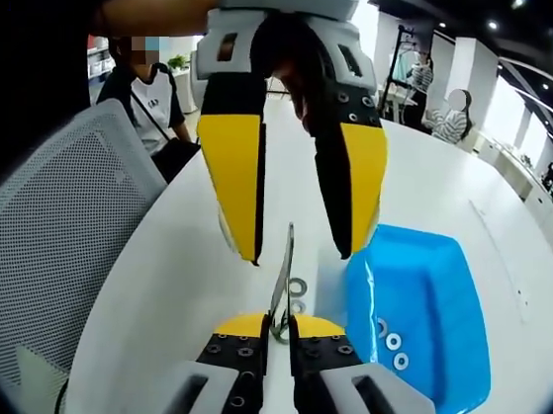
Please tell me the depth of the table washers at column 298, row 288 as seen from the camera. [cm]
~17.3 centimetres
Please tell me the depth of the spot at column 180, row 254 as seen from the camera. [cm]
~19.1 centimetres
Please tell me the depth of the spot at column 379, row 293 as seen from the camera. [cm]
~16.7 centimetres
Please tell me the depth of the spot at column 320, row 341 as seen from the camera. [cm]
~7.5 centimetres
Please tell me the depth of the spot at column 162, row 324 as seen from the camera. [cm]
~13.5 centimetres
